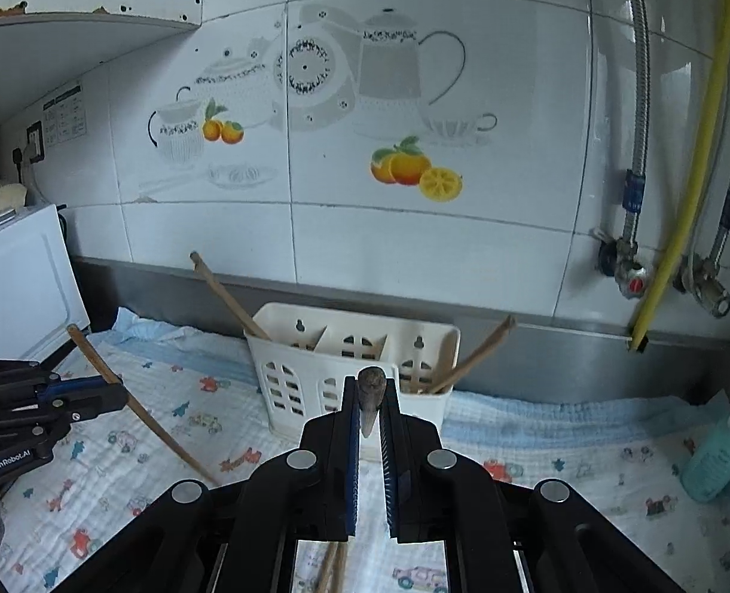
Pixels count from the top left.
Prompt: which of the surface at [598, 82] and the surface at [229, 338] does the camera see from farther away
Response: The surface at [229, 338].

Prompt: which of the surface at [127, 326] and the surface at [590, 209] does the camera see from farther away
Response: The surface at [127, 326].

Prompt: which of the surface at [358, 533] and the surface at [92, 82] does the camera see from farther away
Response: The surface at [92, 82].

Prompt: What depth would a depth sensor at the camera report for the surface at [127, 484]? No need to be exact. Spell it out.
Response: Thirty centimetres.

